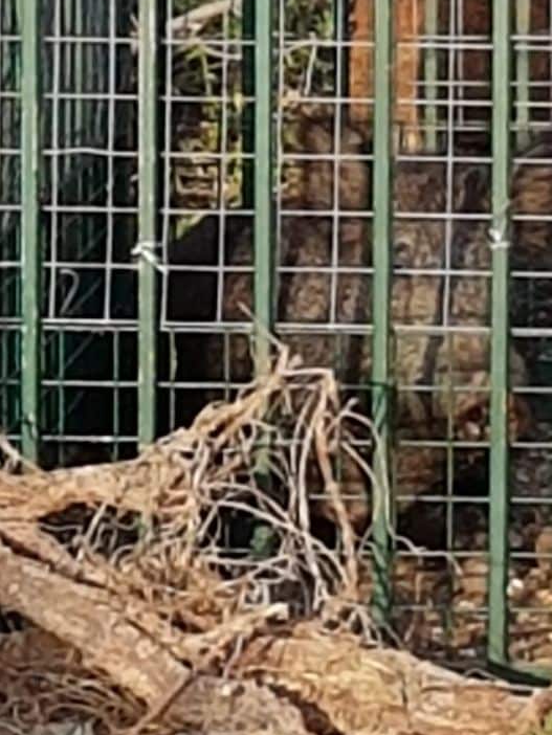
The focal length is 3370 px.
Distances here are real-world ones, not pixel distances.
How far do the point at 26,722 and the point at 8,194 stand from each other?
1191 millimetres

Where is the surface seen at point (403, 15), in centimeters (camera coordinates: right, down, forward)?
(31, -87, 827)

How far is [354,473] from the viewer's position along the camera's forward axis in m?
6.10

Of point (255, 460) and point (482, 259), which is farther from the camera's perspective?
point (482, 259)

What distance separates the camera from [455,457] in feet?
21.9

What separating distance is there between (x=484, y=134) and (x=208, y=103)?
0.99 metres

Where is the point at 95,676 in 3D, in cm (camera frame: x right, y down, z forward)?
(-28, 48, 524)

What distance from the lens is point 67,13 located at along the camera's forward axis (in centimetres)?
611

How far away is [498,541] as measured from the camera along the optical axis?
567 centimetres

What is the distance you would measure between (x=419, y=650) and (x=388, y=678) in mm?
839

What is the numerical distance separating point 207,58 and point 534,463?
1145 mm

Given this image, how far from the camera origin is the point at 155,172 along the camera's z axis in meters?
5.70

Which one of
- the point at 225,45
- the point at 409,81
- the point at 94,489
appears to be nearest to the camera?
the point at 94,489

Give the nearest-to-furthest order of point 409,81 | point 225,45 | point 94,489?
point 94,489 < point 225,45 < point 409,81

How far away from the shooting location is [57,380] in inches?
235

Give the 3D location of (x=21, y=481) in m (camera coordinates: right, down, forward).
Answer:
(-0.40, 0.18, 5.38)

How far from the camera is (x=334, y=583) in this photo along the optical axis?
5.61 metres

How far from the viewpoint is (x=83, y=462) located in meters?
6.25

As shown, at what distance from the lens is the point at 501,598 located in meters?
5.70

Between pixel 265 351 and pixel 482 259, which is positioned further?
pixel 482 259

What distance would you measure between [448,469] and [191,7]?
171 centimetres

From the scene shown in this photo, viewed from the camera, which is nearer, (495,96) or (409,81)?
(495,96)

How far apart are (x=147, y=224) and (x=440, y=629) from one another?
3.18 ft
